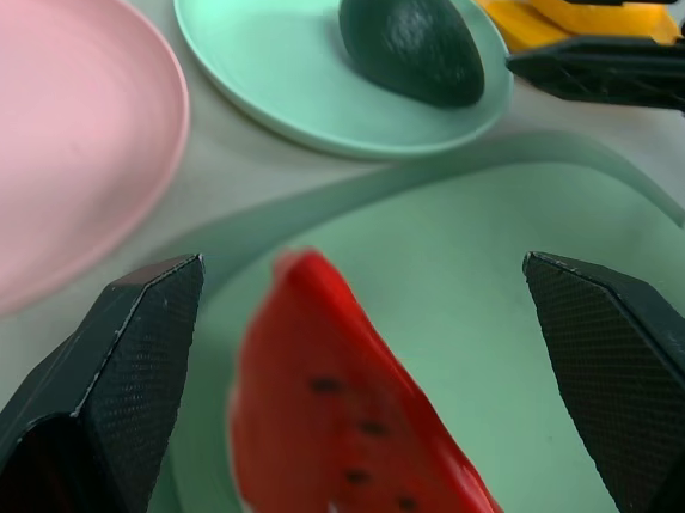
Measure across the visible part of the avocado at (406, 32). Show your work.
Actual size: about 8.0 cm
Endpoints: (339, 9), (479, 58)
Size in the image = sqrt((479 - 339)^2 + (58 - 9)^2) = 148 px
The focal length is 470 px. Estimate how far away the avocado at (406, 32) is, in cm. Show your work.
Distance = focal length * actual size / size in the image = 470 * 8.0 / 148 = 25.4 cm
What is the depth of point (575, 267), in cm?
8.5
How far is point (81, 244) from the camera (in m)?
0.174
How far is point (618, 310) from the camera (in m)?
0.070
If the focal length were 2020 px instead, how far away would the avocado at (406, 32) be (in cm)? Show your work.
Distance = focal length * actual size / size in the image = 2020 * 8.0 / 148 = 109.2 cm
